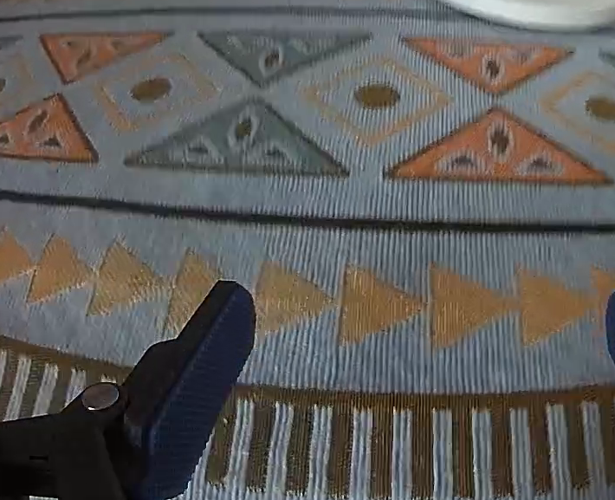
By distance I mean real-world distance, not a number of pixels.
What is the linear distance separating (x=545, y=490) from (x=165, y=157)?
6.67 inches

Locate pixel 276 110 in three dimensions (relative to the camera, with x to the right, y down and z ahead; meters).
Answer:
(-0.013, -0.055, 0.209)

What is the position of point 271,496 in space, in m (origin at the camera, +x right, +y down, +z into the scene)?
(-0.012, 0.065, 0.130)

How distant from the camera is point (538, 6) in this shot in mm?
219

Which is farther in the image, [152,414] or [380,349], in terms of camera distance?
[380,349]

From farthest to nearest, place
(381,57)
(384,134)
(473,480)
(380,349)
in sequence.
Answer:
1. (381,57)
2. (384,134)
3. (380,349)
4. (473,480)

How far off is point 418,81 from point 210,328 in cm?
15.7

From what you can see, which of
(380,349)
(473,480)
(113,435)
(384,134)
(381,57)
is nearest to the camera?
(113,435)

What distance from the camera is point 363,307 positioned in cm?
15.8

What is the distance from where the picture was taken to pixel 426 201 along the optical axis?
0.584 feet

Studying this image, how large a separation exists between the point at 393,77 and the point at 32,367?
7.11 inches

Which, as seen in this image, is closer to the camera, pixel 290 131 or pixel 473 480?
pixel 473 480

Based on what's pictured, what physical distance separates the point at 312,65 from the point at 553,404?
168 mm

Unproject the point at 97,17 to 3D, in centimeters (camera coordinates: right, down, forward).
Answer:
(-12.4, -12.1, 26.3)

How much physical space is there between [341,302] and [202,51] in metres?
0.14

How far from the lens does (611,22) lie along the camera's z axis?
23.3cm

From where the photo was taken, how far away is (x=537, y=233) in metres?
0.17

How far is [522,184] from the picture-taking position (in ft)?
0.59

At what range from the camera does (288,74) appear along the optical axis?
222 millimetres

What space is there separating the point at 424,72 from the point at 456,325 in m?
0.12

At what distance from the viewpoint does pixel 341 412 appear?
14.1cm

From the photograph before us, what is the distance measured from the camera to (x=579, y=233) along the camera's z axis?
16.5 centimetres

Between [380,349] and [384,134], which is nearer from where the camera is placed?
[380,349]
